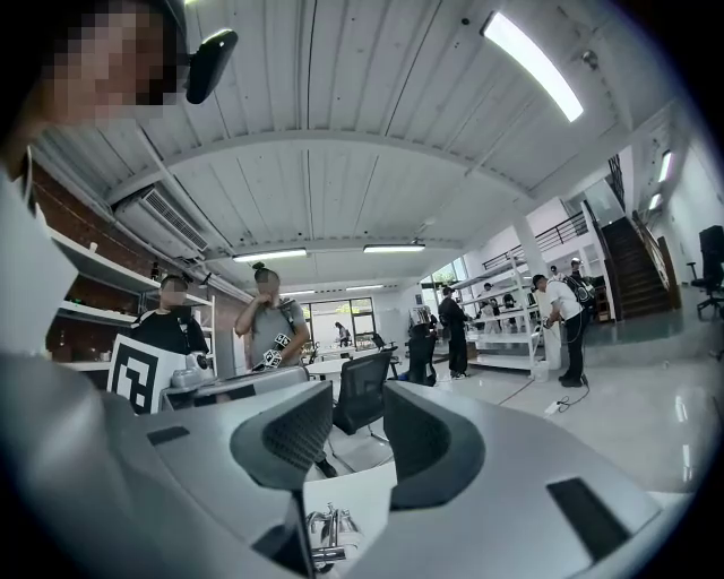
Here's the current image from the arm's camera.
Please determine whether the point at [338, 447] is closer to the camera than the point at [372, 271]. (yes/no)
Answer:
Yes.
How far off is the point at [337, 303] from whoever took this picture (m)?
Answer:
Depth: 4.46 meters.
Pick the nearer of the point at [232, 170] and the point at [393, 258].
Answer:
The point at [232, 170] is the nearer one.
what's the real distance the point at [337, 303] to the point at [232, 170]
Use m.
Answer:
I get 3.58 meters.
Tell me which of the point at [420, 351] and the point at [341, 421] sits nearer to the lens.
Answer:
The point at [341, 421] is closest.
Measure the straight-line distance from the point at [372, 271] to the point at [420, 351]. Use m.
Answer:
The distance is about 2.96 meters.
